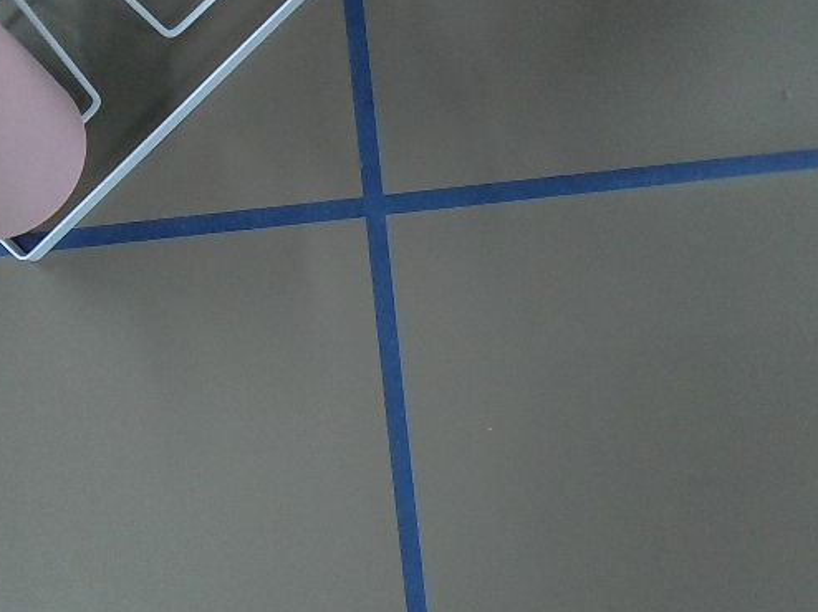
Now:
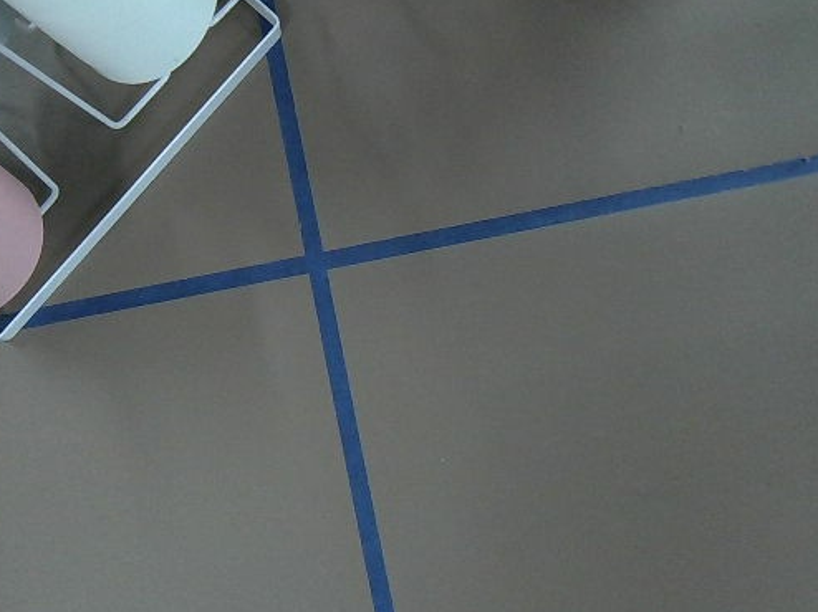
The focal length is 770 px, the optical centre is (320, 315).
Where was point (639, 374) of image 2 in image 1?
[707, 356]
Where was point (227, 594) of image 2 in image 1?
[251, 547]
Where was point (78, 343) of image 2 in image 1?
[111, 270]
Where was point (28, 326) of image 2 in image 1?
[57, 248]
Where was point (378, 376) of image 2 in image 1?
[430, 334]
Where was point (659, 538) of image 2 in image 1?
[707, 527]
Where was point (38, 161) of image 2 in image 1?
[80, 64]
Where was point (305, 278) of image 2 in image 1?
[361, 222]
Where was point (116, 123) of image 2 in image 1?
[169, 30]
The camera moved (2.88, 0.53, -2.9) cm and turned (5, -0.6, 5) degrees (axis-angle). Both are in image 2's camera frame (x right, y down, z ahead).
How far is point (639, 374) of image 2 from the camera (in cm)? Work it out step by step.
Match in image 1: (707, 356)
Lens distortion: small
Corrected for the turn = (707, 356) rotated by (-5, 0.6, -5) degrees = (725, 389)
Parallax in x = 725 - 639 = 86 px
Pixels from centre = 725 - 320 = 405 px
Depth = (focal length · move right - pixels from centre · move ahead) / parallax = (770 · 2.88 - 405 · (-2.9)) / 86 = (2217.6 - (-1174.5)) / 86 = 3392.1 / 86 = 39.4 cm
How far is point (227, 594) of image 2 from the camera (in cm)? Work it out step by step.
Match in image 1: (251, 547)
Lens distortion: small
Corrected for the turn = (251, 547) rotated by (-5, 0.6, -5) degrees = (281, 627)
Parallax in x = 281 - 227 = 54 px
Pixels from centre = 281 - 320 = -39 px
Depth = (focal length · move right - pixels from centre · move ahead) / parallax = (770 · 2.88 - (-39) · (-2.9)) / 54 = (2217.6 - 113.1) / 54 = 2104.5 / 54 = 39.0 cm
